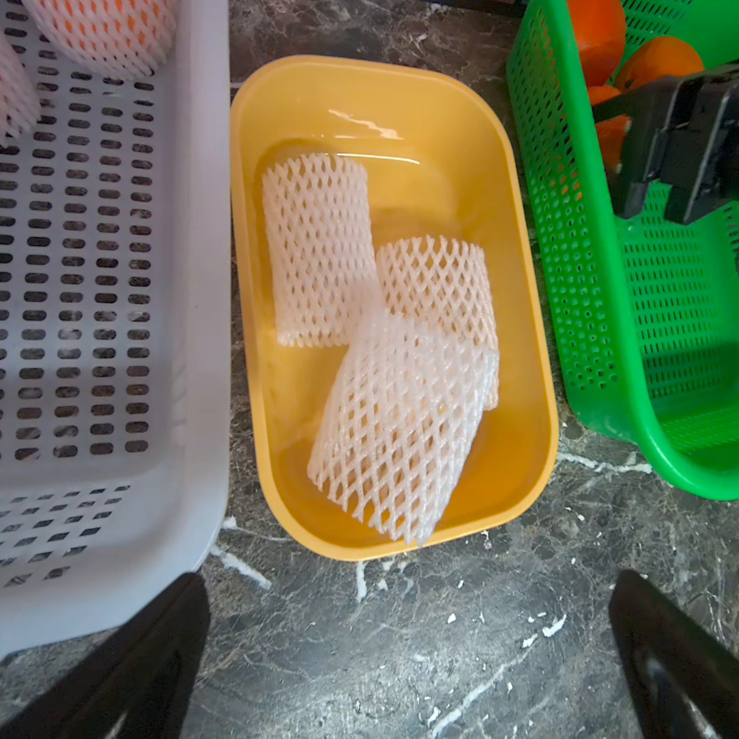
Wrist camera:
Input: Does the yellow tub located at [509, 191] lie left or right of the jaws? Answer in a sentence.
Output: To center on the yellow tub located at [509, 191], the arm must translate right.
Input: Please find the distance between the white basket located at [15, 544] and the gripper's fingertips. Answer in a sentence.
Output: From the end effector fingertips to the white basket located at [15, 544] it is 16.2 cm.
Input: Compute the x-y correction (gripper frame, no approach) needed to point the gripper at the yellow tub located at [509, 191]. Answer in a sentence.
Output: In the tool frame, pointing the fingers straight at the yellow tub located at [509, 191] calls for a shift of 6.4 cm to the right and 5.9 cm up.
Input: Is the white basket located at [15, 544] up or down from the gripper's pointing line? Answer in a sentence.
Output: To aim directly at the white basket located at [15, 544], the end effector must shift, in its own frame, down.
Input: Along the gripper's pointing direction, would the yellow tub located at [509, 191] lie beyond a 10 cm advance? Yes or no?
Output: yes
